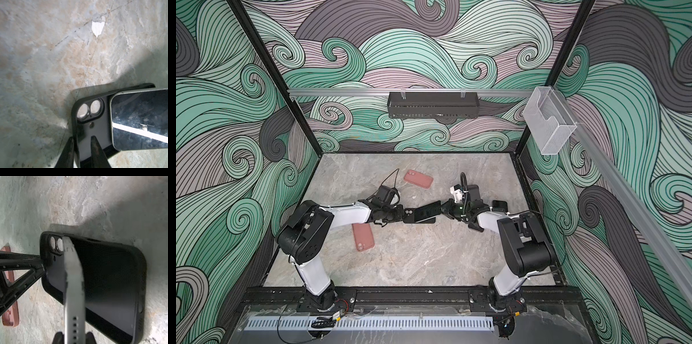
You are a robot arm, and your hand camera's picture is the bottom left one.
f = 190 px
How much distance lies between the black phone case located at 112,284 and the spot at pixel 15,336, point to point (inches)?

Roughly 12.1 inches in a straight line.

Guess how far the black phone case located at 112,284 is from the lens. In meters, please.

Approximately 0.165 meters.

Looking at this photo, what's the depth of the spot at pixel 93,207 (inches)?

7.0 inches from the camera.

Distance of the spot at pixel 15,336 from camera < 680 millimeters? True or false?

true

